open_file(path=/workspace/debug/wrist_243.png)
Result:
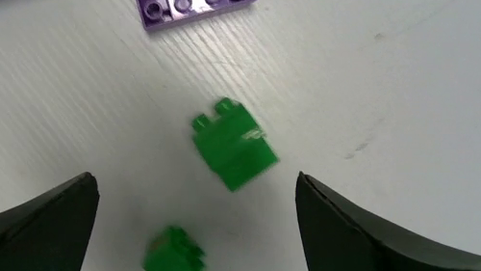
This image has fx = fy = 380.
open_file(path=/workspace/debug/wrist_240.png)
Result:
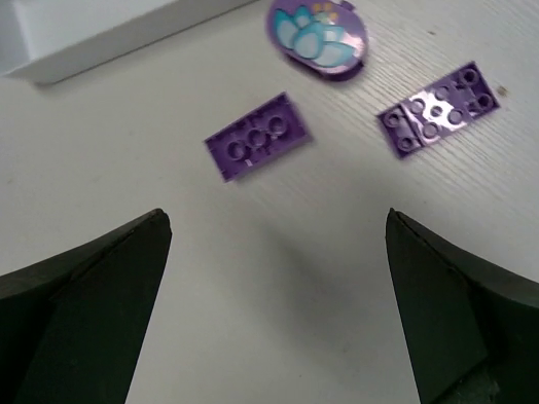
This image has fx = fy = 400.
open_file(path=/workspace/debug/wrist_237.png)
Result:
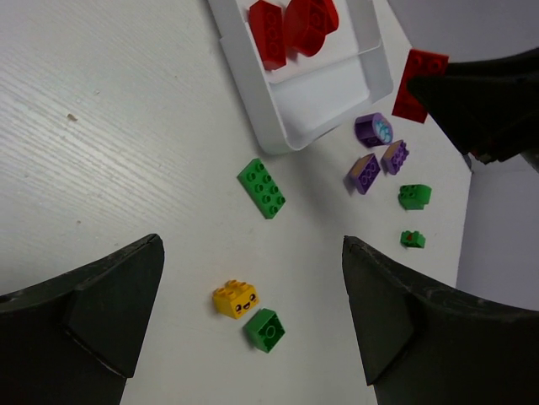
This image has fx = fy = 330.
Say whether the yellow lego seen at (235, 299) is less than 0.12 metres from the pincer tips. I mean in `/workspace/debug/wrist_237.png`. No
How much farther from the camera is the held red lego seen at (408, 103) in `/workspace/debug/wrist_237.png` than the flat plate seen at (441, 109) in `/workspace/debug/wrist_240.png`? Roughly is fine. 0.06 metres
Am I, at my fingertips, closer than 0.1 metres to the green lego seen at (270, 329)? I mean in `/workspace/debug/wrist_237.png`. No
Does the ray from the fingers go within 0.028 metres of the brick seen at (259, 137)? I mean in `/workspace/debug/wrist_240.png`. No
